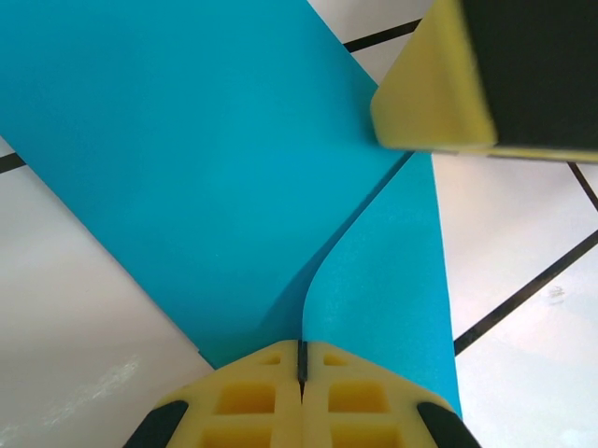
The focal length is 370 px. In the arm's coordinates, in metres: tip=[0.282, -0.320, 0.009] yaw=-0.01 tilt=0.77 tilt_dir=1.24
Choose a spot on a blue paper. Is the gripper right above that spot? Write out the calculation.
Blue paper: pixel (200, 130)
Spot straight below the gripper: (298, 359)
Error right in the image ≈ -0.030 m
Error up in the image ≈ 0.062 m
Image right, in the arm's axes = (cos(yaw), sin(yaw)) = (cos(-0.01), sin(-0.01)) = (1.000, -0.010)
Image up, in the arm's axes = (-sin(yaw), cos(yaw)) = (0.010, 1.000)
Move = error right * image right + error up * image up = -0.030 * (1.000, -0.010) + 0.062 * (0.010, 1.000) = (-0.029, 0.062) m
Goal = tip + move = (0.282, -0.320) + (-0.029, 0.062) = (0.253, -0.258) m
Distance to move = sqrt((-0.029)^2 + 0.062^2) = 0.068 m
Lined up (within 0.02 m)? 0.068 >= 0.02, so no
